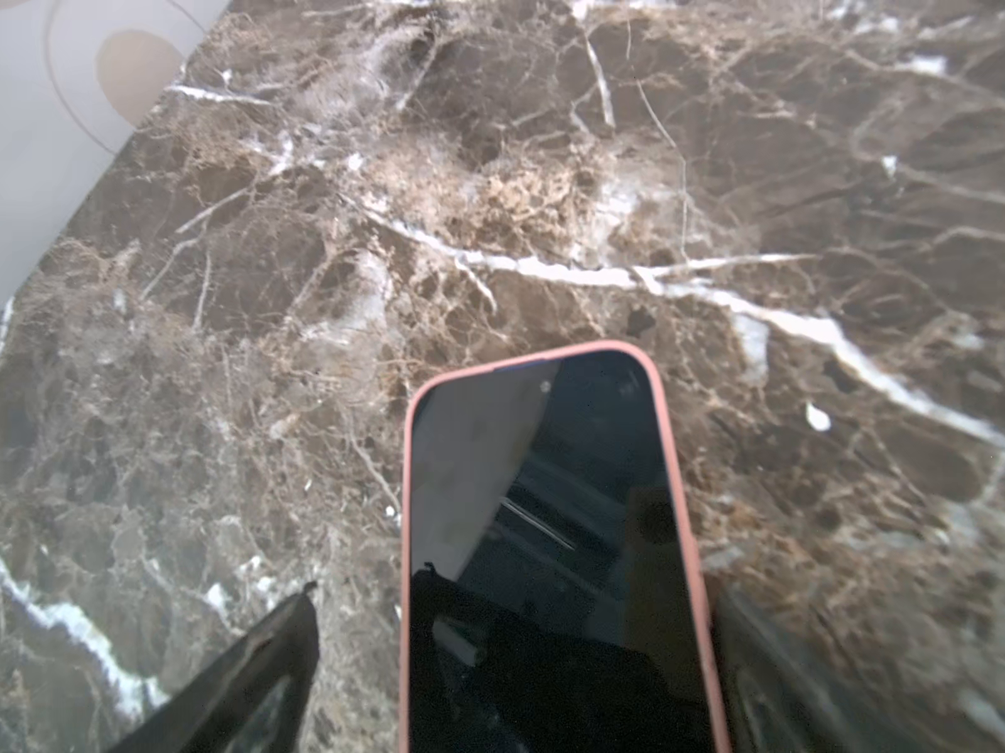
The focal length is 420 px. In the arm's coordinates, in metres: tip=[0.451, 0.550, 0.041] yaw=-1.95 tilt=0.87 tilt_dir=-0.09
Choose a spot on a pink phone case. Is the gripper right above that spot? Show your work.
Pink phone case: pixel (700, 610)
Spot straight below the gripper: (526, 605)
Error right in the picture ≈ 0.040 m
Error up in the picture ≈ 0.001 m
Picture right, in the arm's axes = (cos(yaw), sin(yaw)) = (cos(-1.95), sin(-1.95)) = (-0.370, -0.929)
Picture up, in the arm's axes = (-sin(yaw), cos(yaw)) = (0.929, -0.370)
Move = error right × picture right + error up × picture up = 0.040 × (-0.370, -0.929) + 0.001 × (0.929, -0.370) = (-0.014, -0.038) m
Target = tip + move = (0.451, 0.550) + (-0.014, -0.038) = (0.437, 0.512) m
Distance to move = √((-0.014)² + (-0.038)²) = 0.040 m
Lined up (within 0.02 m)? 0.040 ≥ 0.02, so no
